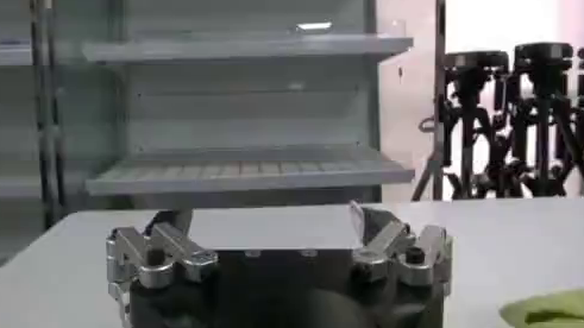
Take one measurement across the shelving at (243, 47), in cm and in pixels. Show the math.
Actual size ~ 90.4 cm
Edges: (82, 53), (413, 42)
Size in pixels = sqrt((413 - 82)**2 + (53 - 42)**2) = 331 px
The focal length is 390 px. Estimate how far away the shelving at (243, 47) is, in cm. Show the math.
Distance from the camera = focal length * actual size / size in pixels = 390 * 90.4 / 331 = 106.5 cm
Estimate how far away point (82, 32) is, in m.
1.116
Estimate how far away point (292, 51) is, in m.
1.048
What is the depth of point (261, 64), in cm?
142.1
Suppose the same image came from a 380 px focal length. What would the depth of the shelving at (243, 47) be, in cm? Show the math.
Distance from the camera = focal length * actual size / size in pixels = 380 * 90.4 / 331 = 103.8 cm
